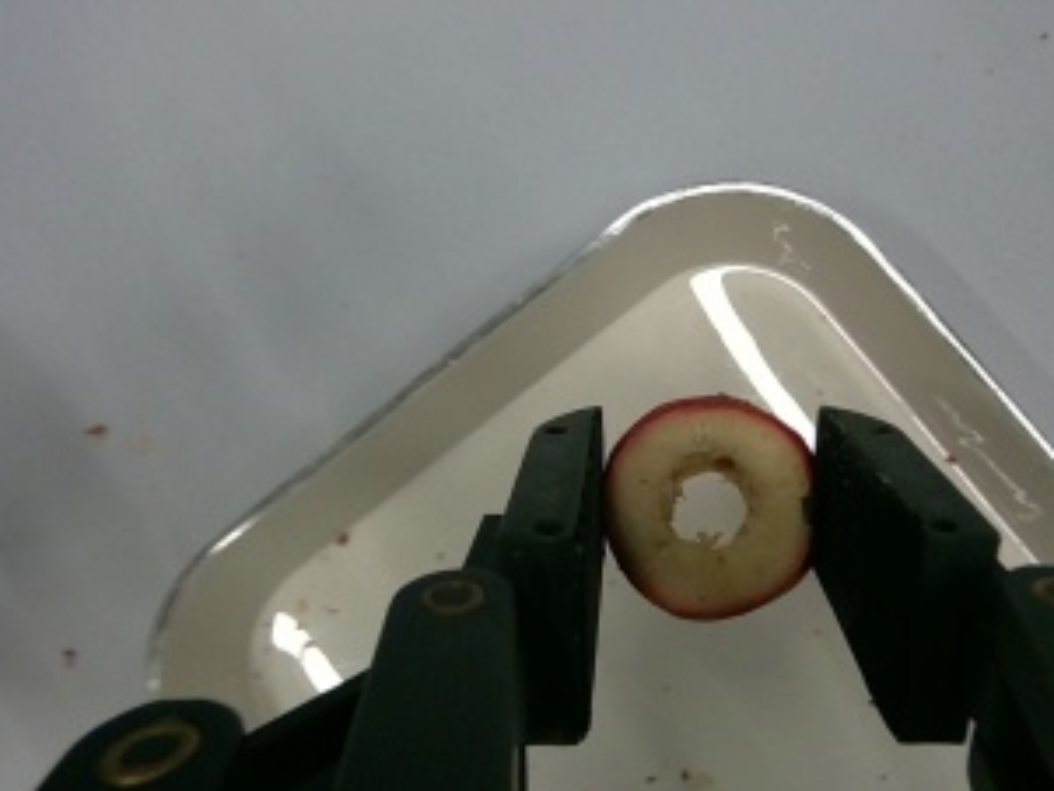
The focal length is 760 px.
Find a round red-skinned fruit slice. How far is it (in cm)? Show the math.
Location: (709, 575)
Edge pixels: (709, 397), (709, 617)
Apparent size = 617 - 397 = 220 px
True size ≈ 2.3 cm
Depth = focal length × true size / apparent size = 760 × 2.3 / 220 = 7.9 cm
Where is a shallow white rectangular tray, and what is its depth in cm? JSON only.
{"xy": [733, 295], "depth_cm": 14.2}
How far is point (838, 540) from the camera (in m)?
0.087
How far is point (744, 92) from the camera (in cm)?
15.0
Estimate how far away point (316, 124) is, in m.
0.163
